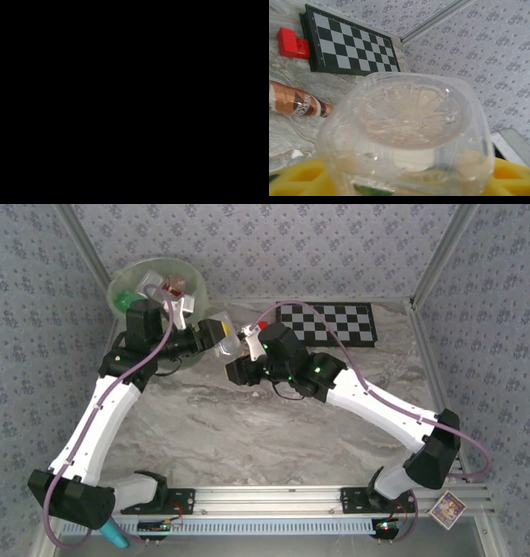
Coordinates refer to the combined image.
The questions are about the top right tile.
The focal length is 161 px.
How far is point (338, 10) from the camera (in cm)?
58.1
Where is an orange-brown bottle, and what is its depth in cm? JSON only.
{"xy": [297, 103], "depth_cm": 31.3}
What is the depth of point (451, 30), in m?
0.781
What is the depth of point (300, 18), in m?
0.443
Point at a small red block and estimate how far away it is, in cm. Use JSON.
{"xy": [289, 43], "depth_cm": 37.1}
